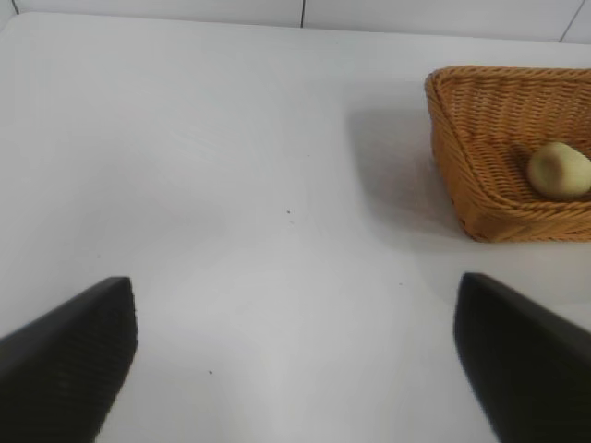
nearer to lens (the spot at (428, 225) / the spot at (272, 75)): spot at (428, 225)
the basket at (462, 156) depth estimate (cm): 41
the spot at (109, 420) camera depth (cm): 32
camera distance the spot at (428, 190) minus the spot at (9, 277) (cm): 11
